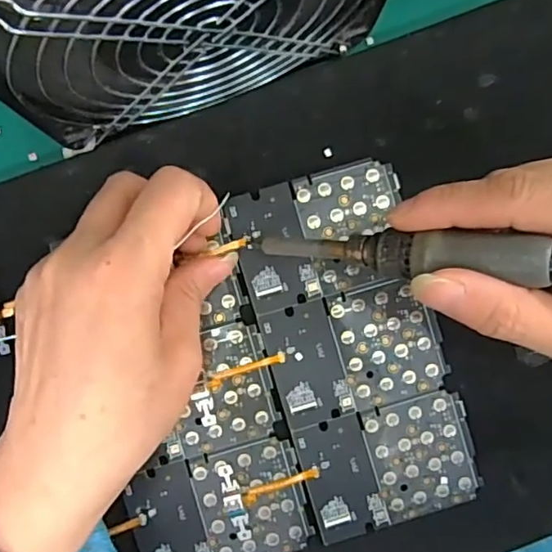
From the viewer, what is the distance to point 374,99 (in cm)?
26.6

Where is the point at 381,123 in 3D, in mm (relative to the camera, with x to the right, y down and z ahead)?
(50, -72, 266)

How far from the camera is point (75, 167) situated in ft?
0.85

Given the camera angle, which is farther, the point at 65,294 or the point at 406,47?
the point at 406,47

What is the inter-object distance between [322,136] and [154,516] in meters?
0.19

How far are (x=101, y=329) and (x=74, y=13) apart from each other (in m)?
0.10

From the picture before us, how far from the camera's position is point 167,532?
0.25m

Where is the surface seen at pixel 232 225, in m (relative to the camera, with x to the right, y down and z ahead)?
(-0.020, -0.023, 0.256)

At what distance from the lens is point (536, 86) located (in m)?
0.27

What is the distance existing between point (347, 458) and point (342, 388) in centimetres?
3.3

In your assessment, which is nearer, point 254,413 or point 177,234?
point 177,234

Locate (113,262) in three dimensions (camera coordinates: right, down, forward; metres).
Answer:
(-0.055, -0.004, 0.185)

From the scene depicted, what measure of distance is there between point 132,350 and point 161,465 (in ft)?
0.29

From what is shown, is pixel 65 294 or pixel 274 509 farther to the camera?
pixel 274 509

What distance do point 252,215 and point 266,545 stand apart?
153 millimetres

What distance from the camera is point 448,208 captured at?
0.621 feet

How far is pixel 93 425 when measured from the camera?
0.18 m

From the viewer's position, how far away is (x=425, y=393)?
0.841 ft

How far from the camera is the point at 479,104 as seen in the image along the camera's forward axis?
266mm

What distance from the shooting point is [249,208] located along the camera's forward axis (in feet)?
0.84

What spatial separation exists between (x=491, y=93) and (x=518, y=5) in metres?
0.04
